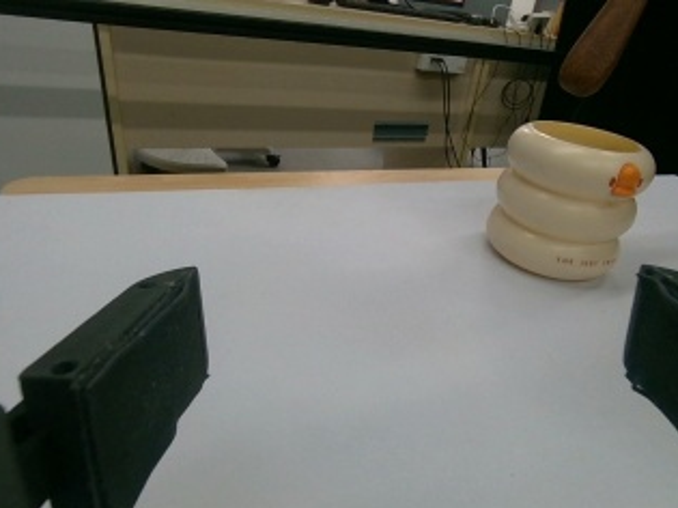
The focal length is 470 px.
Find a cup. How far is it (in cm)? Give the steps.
Pixel: (567, 201)
Edge pixels: (497, 182), (634, 220)
Span in pixels = √((634 - 497)² + (220 - 182)²) = 142 px
Real span ≈ 9.9 cm
Distance from the camera = focal length × real span / span in pixels = 470 × 9.9 / 142 = 32.8 cm
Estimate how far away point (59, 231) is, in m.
0.320
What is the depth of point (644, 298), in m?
0.090
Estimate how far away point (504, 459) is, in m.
0.202
